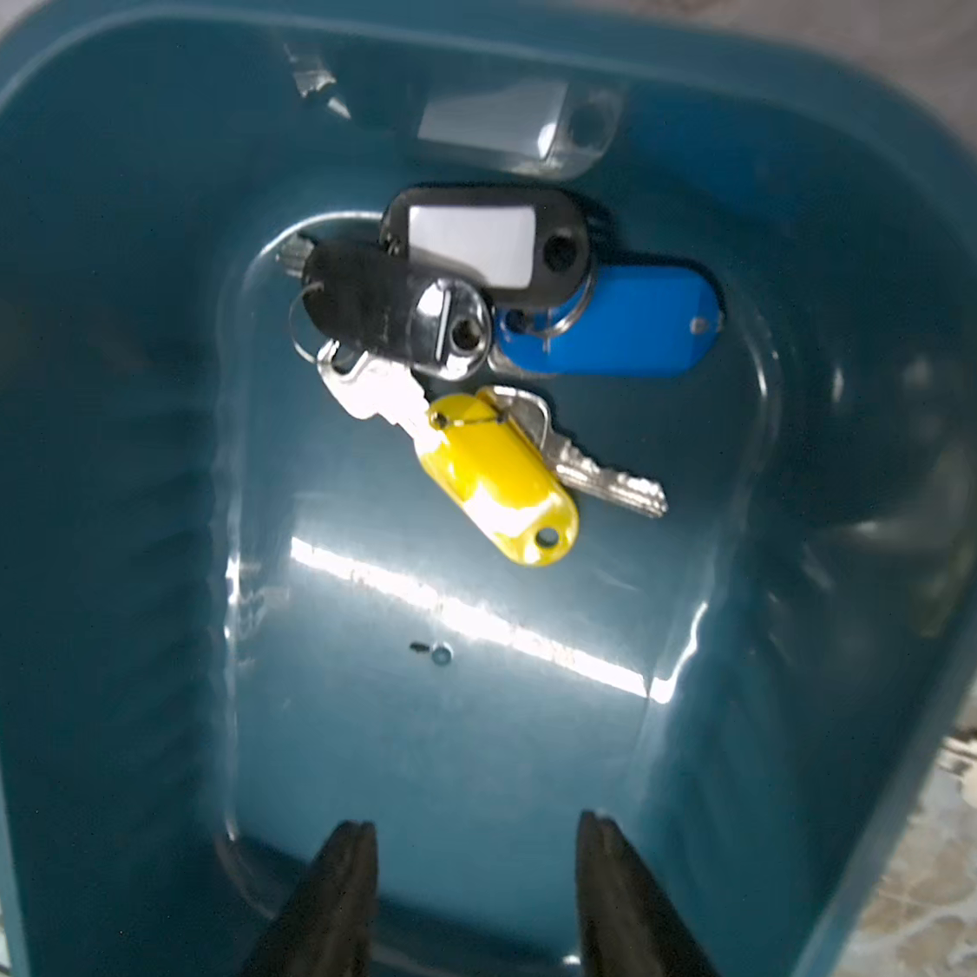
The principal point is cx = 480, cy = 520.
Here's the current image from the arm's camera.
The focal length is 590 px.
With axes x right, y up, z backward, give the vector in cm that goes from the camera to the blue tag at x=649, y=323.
[3.7, 3.9, -12.6]
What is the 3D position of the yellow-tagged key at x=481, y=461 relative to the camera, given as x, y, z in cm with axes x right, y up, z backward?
[0.1, 1.3, -14.0]
